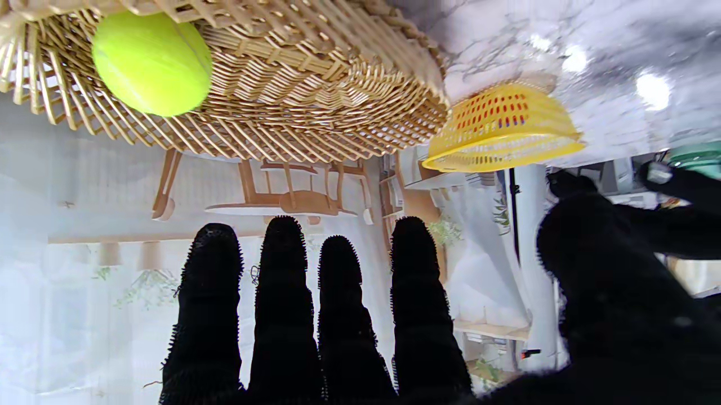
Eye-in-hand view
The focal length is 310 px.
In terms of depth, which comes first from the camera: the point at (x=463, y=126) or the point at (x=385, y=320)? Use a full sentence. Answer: From the camera's viewpoint, the closer of the point at (x=463, y=126) and the point at (x=385, y=320) is the point at (x=463, y=126).
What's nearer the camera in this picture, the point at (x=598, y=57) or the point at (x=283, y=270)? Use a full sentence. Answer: In the comparison between the point at (x=598, y=57) and the point at (x=283, y=270), the closer to the camera is the point at (x=283, y=270).
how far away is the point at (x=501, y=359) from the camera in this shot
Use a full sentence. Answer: The distance from the camera to the point at (x=501, y=359) is 1.162 m.
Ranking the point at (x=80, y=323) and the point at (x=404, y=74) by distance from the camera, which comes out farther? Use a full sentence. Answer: Depth comparison of the point at (x=80, y=323) and the point at (x=404, y=74): the farther is the point at (x=80, y=323).
